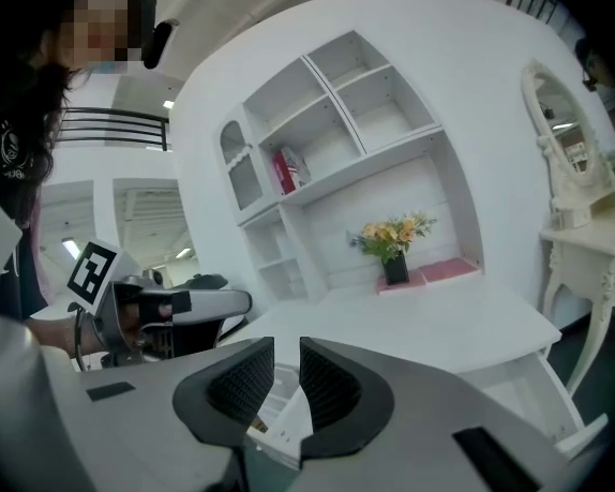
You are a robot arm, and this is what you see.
which nearer pixel column 409, row 269 vs pixel column 250, row 286	Pixel column 409, row 269
lens-to-pixel column 158, row 143 distance	1.49 m
pixel column 306, row 237 observed depth	0.83 m
